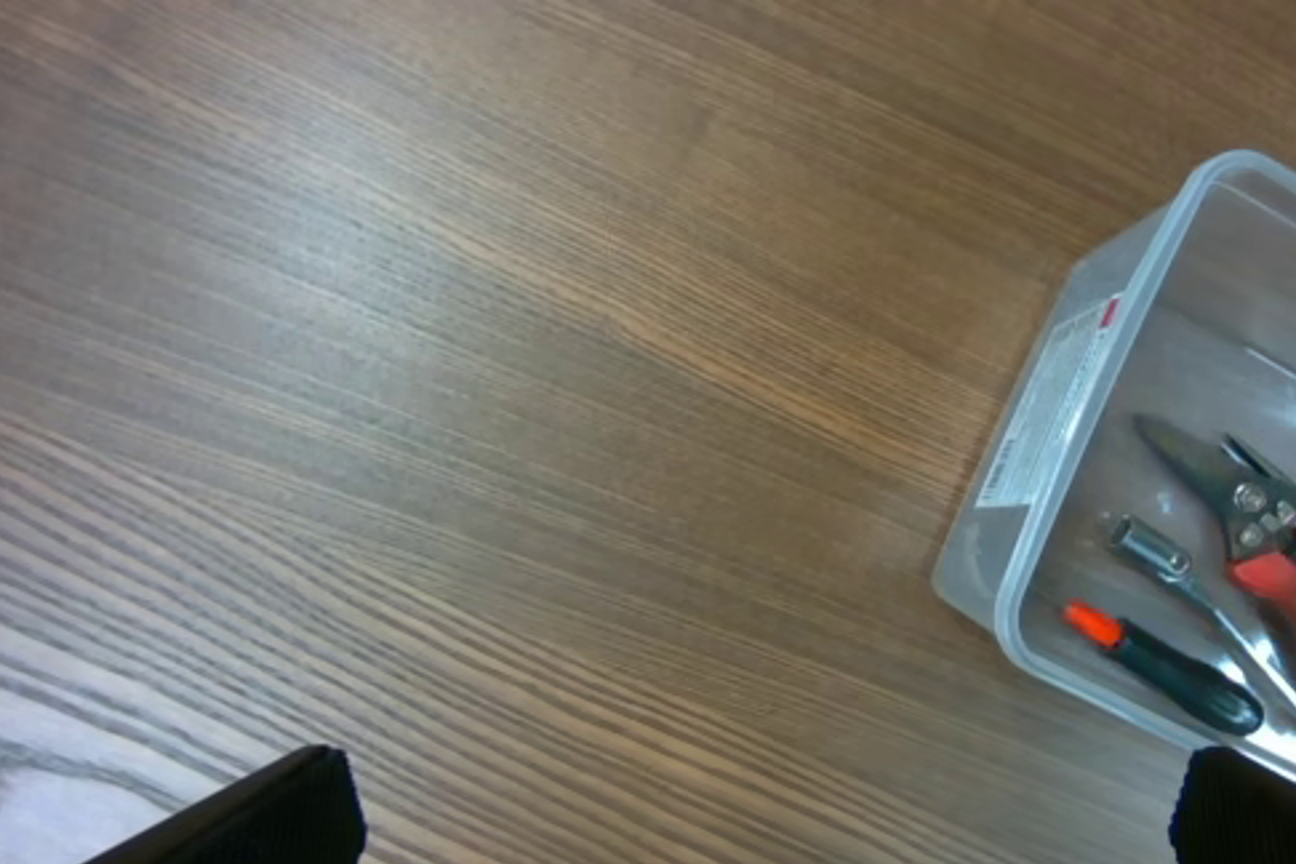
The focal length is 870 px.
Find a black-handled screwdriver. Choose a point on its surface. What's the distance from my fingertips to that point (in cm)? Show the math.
Where the fingertips would meet: at (765, 789), depth ≈ 9.5 cm
Black-handled screwdriver: at (1209, 694), depth ≈ 36.2 cm
Ahead = object depth − fingertip depth = 36.2 − 9.5 = 26.7 cm
Right of the fingertips ≈ 18.4 cm
Down from the fingertips ≈ 5.6 cm
Distance = √(ahead² + right² + down²) = √(26.7² + 18.4² + 5.6²) = 32.9 cm
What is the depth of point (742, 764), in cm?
35.2
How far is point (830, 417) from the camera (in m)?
0.36
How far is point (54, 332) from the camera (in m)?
0.31
